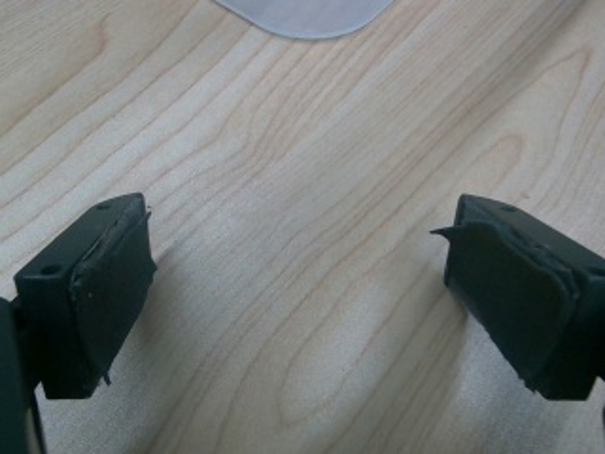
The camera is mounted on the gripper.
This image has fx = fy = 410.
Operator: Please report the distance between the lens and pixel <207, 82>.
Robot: 12.8 centimeters
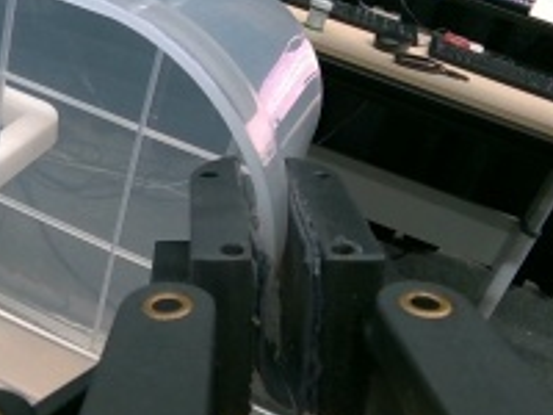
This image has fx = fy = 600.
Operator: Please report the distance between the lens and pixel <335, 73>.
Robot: 94.1 centimeters
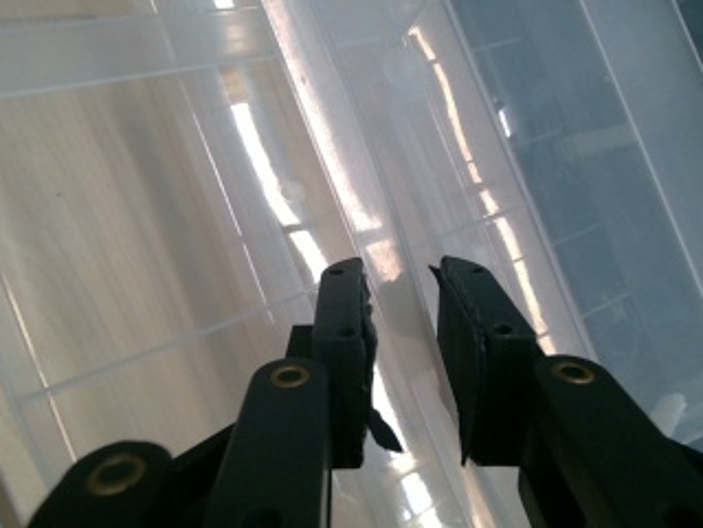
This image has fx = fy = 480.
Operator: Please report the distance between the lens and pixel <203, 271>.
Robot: 26.0 centimeters
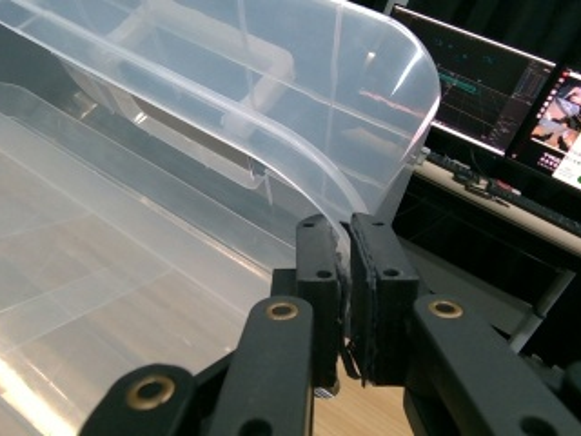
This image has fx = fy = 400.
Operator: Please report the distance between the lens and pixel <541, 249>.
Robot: 95.6 centimeters
